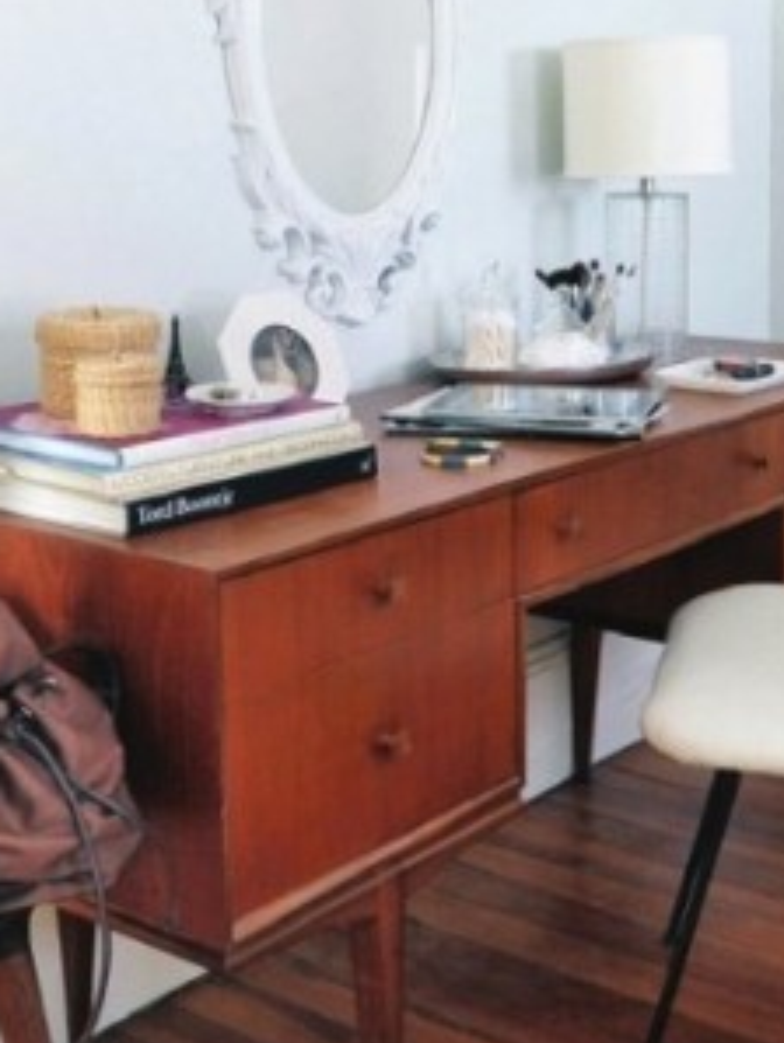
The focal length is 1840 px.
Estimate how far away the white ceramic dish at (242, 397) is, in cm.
188.4
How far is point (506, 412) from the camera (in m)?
2.11
